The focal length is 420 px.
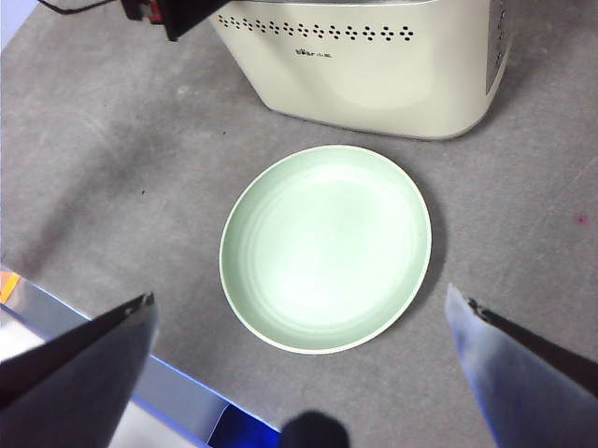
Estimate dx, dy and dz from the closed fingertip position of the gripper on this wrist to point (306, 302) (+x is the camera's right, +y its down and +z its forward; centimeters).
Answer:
(0.0, 4.8, 25.3)

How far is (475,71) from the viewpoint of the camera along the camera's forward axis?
1.058 ft

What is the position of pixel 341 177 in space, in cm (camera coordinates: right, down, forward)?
(3.5, -4.5, 42.2)

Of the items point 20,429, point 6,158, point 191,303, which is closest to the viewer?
point 20,429

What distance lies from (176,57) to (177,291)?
34.5 cm

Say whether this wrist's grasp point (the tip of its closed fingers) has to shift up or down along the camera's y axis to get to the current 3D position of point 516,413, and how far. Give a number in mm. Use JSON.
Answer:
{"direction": "down", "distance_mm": 19}

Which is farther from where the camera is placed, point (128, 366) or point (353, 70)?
point (353, 70)

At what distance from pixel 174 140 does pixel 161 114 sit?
0.05 metres

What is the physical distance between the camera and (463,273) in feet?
1.17

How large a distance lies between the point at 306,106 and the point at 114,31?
428 mm

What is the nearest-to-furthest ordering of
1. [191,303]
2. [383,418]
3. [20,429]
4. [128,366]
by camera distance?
1. [20,429]
2. [128,366]
3. [383,418]
4. [191,303]

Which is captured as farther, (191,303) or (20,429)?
(191,303)

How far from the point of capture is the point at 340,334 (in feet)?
1.18

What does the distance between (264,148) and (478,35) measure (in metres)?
0.25

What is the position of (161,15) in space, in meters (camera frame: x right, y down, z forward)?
(-0.094, -0.134, 0.274)

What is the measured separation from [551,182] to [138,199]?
43.7 centimetres

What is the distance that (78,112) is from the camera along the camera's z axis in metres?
0.61

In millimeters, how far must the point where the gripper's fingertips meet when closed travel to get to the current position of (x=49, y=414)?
73

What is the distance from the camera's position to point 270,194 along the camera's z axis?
43.2 centimetres

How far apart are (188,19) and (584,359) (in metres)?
0.29

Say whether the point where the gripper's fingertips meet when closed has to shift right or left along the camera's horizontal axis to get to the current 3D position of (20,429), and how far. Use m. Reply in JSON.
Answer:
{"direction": "left", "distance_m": 0.051}

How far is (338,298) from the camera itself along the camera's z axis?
37.9 centimetres

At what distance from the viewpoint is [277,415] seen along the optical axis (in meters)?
0.36

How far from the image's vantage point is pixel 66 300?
48.3 cm

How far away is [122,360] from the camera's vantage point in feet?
0.35

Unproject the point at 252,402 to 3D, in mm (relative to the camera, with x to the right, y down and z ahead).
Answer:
(-47, 158, 371)

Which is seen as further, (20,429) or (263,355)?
(263,355)
